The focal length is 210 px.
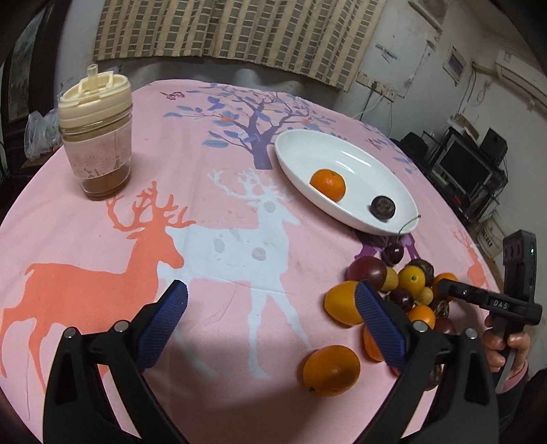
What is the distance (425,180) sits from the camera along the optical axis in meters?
0.503

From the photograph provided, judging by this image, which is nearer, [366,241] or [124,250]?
[124,250]

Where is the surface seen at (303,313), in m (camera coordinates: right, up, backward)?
(0.026, -0.072, -0.158)

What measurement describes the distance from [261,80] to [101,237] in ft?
3.687

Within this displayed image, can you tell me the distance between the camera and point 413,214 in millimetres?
280

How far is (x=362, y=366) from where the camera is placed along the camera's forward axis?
133mm

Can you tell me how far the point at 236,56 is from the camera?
0.728 m

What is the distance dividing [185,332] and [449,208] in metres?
0.649

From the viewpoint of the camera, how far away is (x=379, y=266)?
170mm

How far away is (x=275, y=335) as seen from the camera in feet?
0.457

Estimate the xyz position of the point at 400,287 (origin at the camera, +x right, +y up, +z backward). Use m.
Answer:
(0.135, -0.064, -0.181)

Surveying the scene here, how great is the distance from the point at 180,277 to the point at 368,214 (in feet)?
0.818

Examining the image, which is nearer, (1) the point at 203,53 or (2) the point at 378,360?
(2) the point at 378,360

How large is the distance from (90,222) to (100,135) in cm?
8.4

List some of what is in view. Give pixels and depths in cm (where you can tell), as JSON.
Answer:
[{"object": "white plate", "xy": [301, 150], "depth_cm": 34.3}, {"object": "dark round fruit", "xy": [383, 207], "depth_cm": 25.9}, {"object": "cream cap", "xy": [95, 108]}]

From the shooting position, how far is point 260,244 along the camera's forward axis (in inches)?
7.65

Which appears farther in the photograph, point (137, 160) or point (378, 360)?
point (137, 160)

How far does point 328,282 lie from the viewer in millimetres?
186
